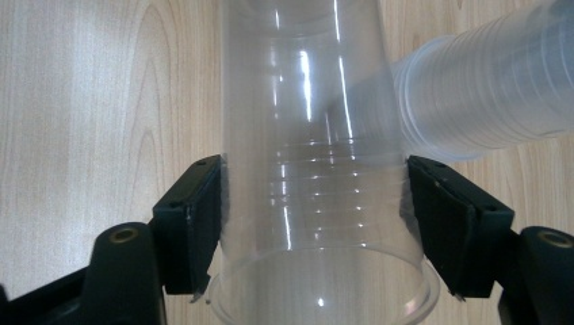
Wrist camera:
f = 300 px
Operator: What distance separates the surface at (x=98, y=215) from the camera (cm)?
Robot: 18.7 centimeters
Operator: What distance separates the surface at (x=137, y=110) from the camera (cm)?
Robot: 19.8 centimeters
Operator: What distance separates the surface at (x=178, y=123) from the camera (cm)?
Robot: 20.5 centimeters
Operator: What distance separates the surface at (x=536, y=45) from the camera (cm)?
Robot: 10.5 centimeters
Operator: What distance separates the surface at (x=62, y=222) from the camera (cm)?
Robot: 18.2 centimeters
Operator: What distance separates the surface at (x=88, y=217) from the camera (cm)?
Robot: 18.6 centimeters
